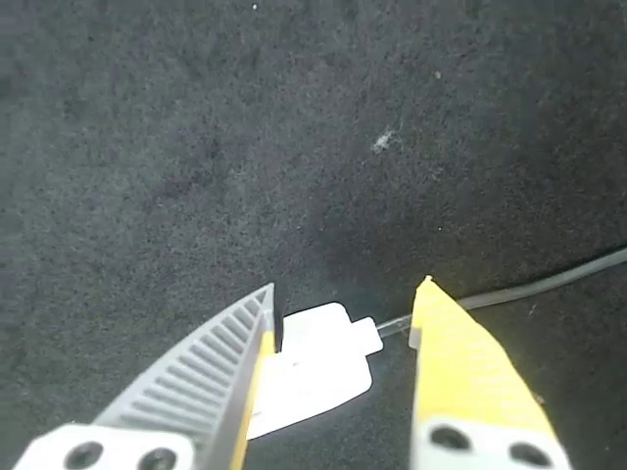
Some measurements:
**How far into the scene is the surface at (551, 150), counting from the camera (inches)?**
approx. 5.6 inches

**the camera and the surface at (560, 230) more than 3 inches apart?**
yes

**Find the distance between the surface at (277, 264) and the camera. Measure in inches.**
approx. 6.0 inches

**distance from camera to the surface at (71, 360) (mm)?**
approx. 163 millimeters

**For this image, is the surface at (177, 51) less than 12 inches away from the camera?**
yes

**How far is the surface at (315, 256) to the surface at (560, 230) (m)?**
approx. 0.082 meters

